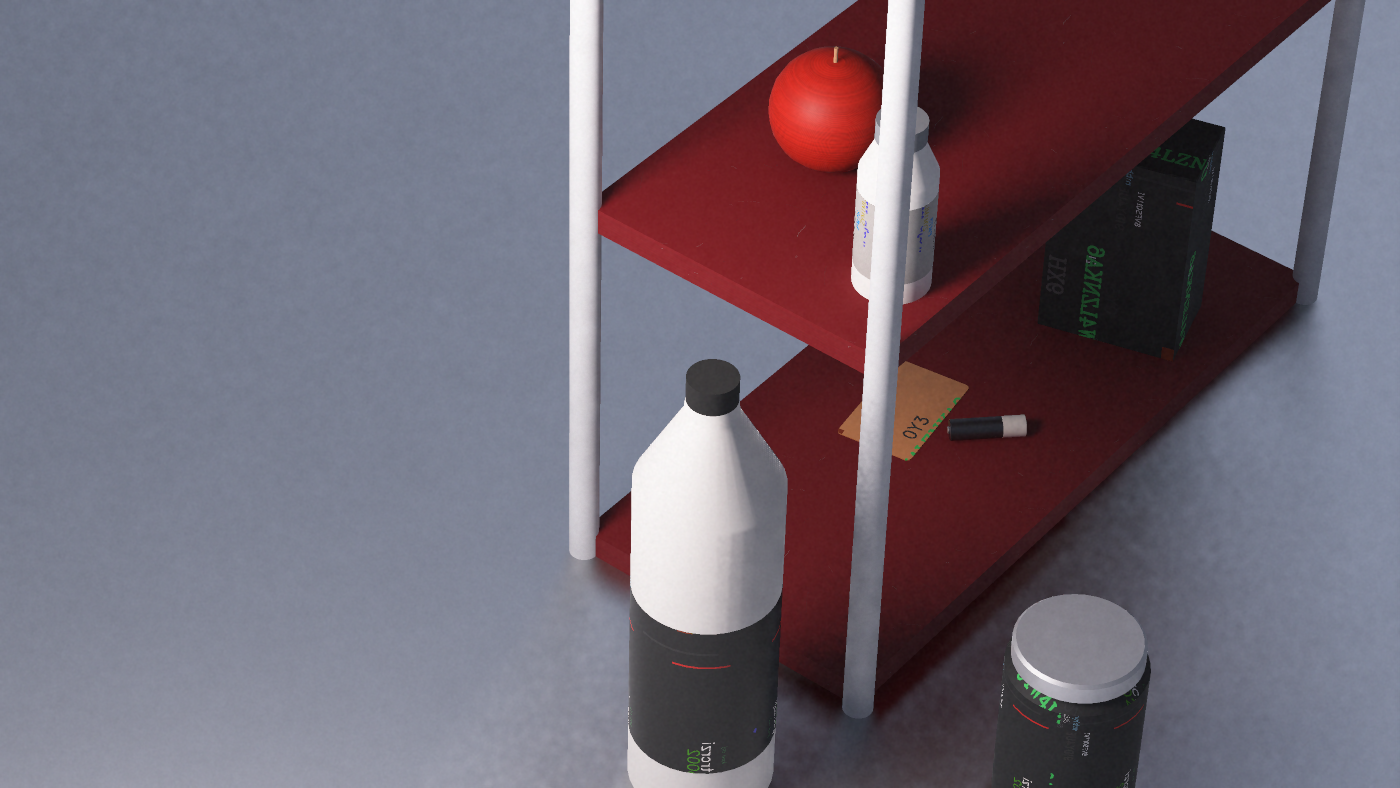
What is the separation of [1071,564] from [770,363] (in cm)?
26.8

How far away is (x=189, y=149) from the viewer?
2852mm

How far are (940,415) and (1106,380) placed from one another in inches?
4.66

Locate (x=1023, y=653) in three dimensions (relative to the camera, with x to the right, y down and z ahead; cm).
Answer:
(18.6, 14.9, 230.6)

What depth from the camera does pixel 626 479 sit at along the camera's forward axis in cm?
260.3

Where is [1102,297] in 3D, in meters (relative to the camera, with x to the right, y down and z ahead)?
(0.267, -0.064, 2.665)

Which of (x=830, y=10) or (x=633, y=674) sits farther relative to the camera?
(x=830, y=10)

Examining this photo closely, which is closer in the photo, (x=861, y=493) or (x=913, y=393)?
(x=861, y=493)

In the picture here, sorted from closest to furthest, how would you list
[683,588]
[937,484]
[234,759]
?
[683,588] < [234,759] < [937,484]

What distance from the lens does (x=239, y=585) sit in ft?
8.272

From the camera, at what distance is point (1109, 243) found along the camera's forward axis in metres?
2.634

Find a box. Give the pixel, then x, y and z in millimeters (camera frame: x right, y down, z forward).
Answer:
(1139, 250), at (288, -94, 2627)

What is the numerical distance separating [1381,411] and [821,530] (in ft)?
1.323

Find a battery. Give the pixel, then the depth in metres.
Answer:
(987,427), 2.604 metres

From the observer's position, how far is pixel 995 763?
2.378 m

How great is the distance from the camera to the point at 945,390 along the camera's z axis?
2.648 m

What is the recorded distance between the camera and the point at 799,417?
2626 millimetres

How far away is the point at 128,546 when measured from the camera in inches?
100.21

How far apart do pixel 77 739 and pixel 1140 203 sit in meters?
0.762
